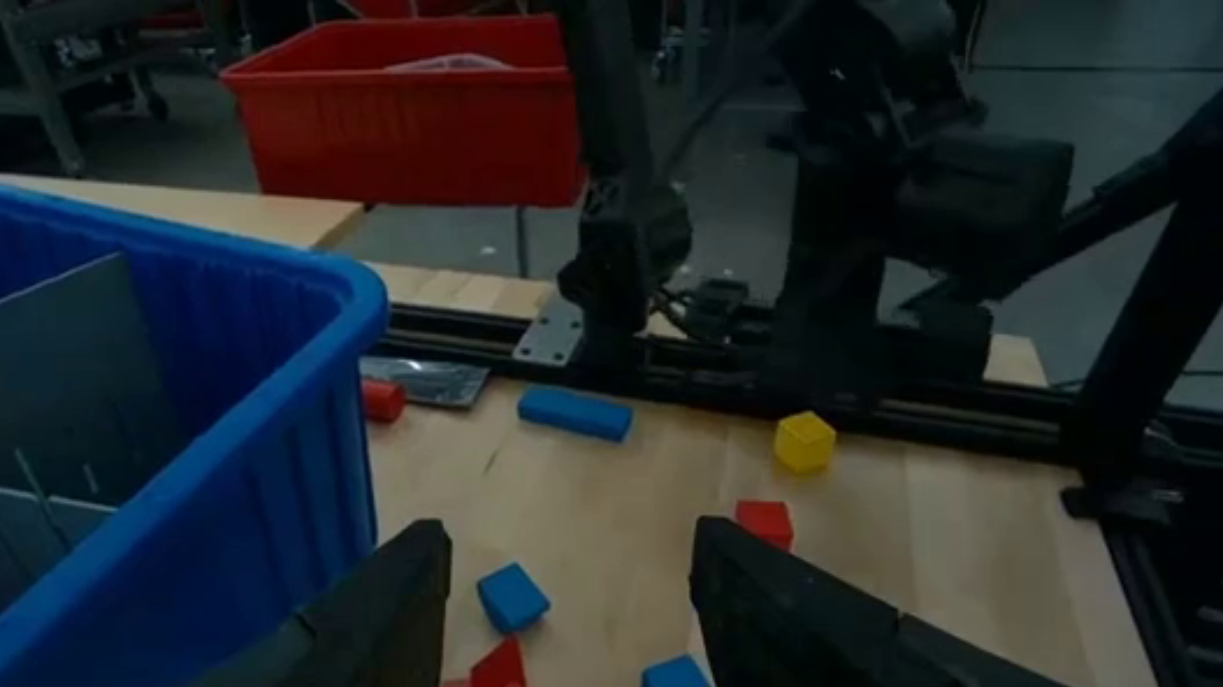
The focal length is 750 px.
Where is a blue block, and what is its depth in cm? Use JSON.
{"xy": [555, 407], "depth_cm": 61.7}
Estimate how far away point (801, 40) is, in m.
0.40
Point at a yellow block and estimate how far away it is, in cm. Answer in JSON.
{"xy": [804, 432], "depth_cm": 54.8}
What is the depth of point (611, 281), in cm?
58.9
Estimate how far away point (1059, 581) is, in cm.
46.7
